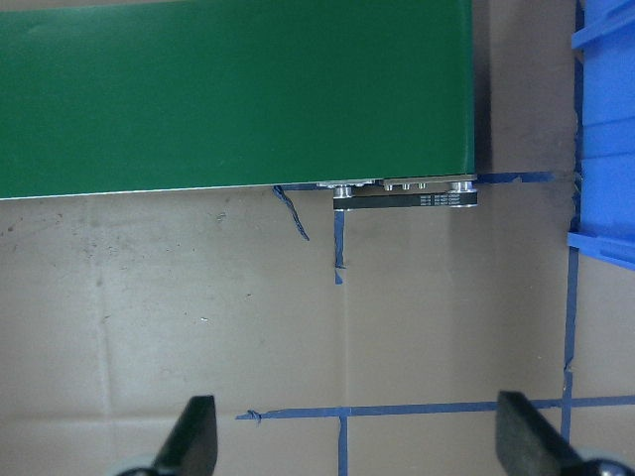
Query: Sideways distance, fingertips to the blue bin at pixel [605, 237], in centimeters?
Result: Approximately 23.7 centimeters right.
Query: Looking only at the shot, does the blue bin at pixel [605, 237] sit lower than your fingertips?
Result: No.
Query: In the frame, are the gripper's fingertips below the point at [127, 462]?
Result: No.
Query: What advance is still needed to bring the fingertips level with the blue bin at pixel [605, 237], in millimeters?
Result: 244 millimeters forward.
